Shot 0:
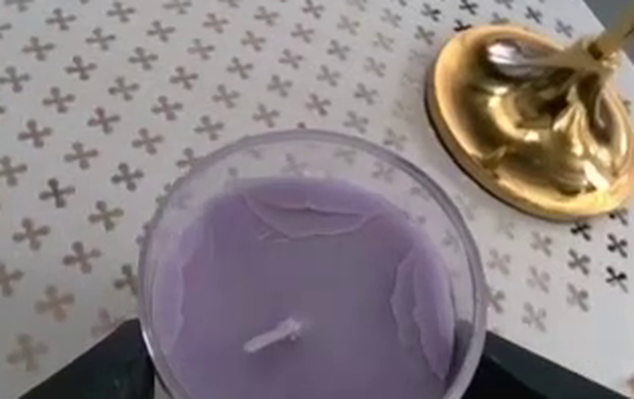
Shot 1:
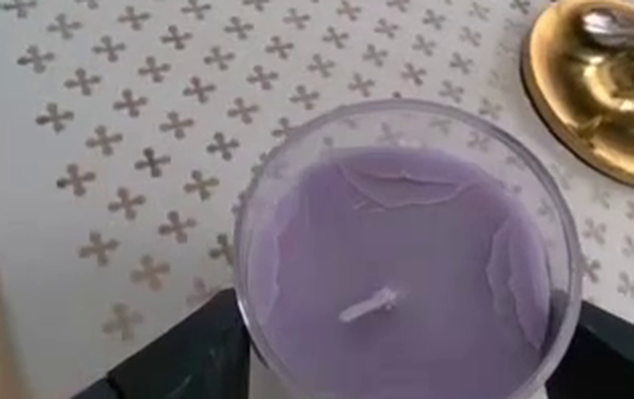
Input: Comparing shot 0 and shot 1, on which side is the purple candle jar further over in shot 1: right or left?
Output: right
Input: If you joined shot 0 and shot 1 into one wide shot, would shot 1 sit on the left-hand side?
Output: yes
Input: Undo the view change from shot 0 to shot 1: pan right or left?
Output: right
